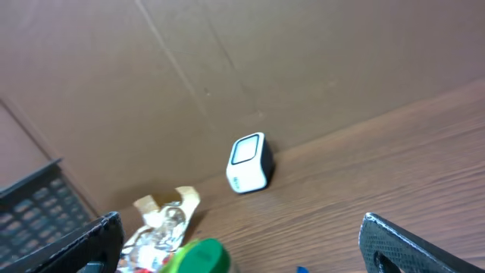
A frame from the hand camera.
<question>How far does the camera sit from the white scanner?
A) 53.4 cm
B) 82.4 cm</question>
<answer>A</answer>
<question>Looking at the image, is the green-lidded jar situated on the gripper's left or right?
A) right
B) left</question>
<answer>B</answer>
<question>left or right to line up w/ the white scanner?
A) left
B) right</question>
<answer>B</answer>
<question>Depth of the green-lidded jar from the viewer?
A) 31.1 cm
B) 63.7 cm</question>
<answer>A</answer>
